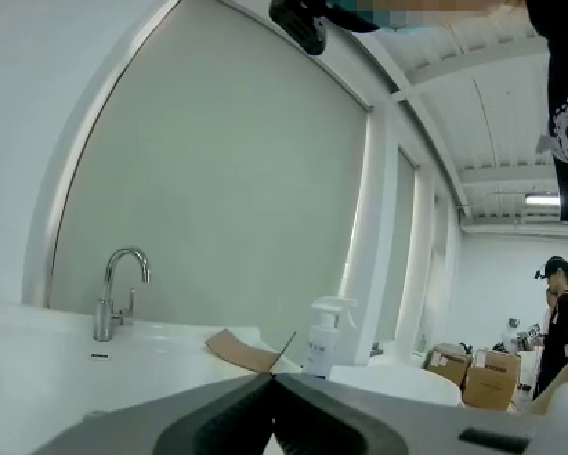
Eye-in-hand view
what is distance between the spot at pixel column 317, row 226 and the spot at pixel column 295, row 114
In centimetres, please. Around 67.0 cm.
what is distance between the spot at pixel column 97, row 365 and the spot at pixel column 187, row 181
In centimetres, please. Around 68.7 cm.
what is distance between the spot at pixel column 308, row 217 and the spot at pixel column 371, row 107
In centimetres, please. Around 137.8 cm.
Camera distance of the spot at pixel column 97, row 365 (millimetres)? Around 294 mm.
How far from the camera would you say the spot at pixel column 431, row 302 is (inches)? Around 91.2 in.
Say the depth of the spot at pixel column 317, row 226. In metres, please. Around 1.223 m.
